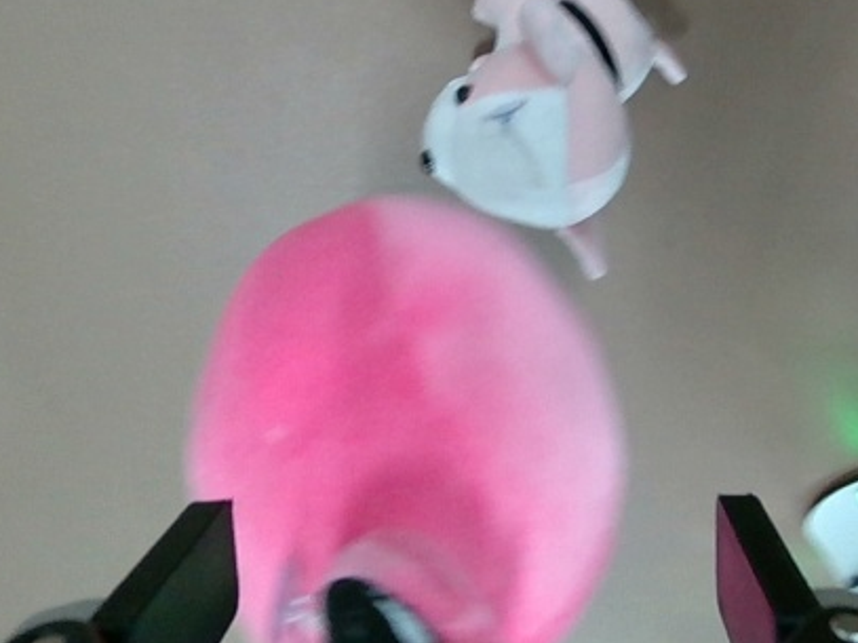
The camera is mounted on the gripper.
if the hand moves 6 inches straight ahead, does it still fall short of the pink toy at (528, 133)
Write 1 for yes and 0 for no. 1
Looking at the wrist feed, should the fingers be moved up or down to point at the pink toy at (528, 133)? up
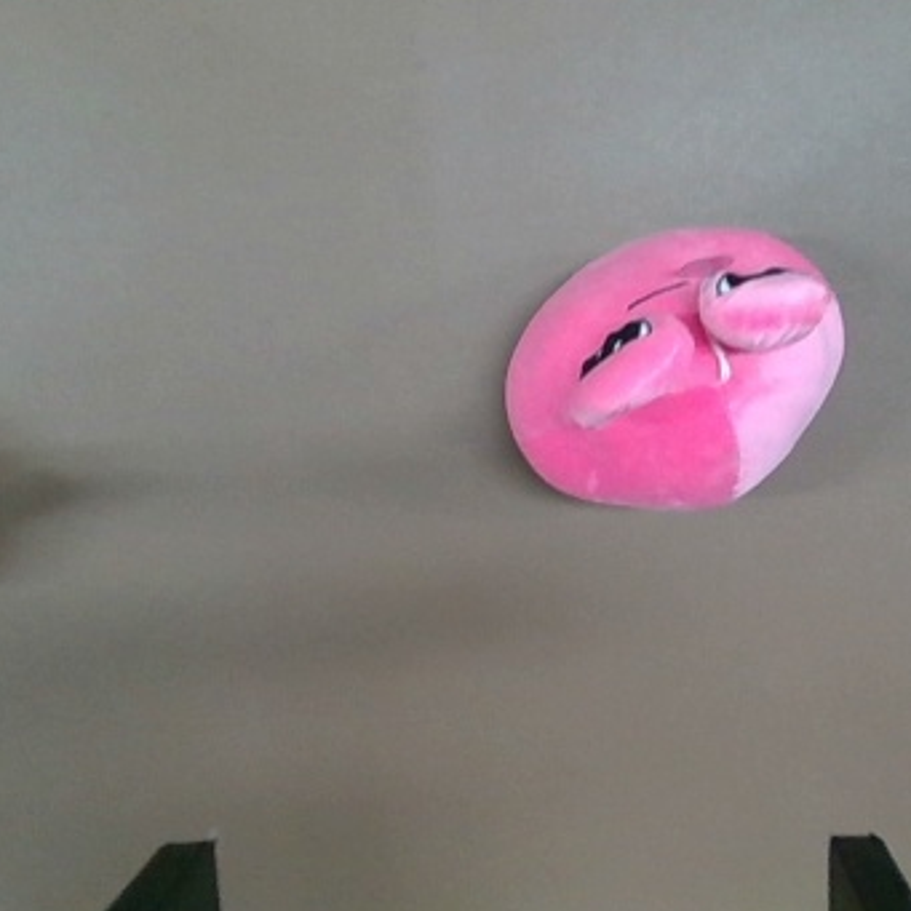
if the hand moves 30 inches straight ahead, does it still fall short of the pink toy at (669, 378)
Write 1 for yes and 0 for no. 0
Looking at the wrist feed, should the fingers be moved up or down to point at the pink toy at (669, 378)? up
